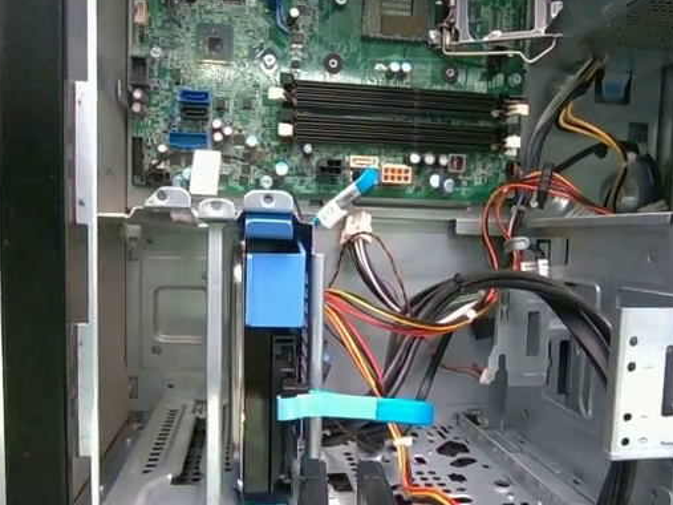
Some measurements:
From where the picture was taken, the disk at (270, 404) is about 7.6 inches away.
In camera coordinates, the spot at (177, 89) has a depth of 12.4 inches.
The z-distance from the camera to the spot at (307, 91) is 12.7 inches.
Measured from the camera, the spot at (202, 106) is 12.2 inches away.
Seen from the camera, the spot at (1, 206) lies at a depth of 6.1 inches.
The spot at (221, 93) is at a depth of 12.6 inches.
